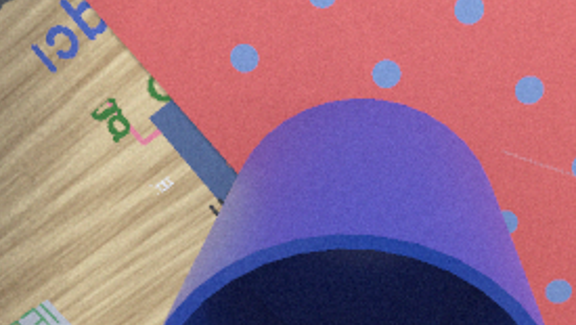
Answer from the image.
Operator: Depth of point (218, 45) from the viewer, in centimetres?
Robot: Roughly 26.3 centimetres.
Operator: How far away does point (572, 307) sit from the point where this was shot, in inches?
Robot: Roughly 10.9 inches.
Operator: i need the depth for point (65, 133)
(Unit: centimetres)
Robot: Roughly 27.7 centimetres.
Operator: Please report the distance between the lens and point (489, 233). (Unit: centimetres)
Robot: Roughly 18.5 centimetres.
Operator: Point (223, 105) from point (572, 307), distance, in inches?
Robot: Roughly 5.3 inches.
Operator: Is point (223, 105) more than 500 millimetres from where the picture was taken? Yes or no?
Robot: No.
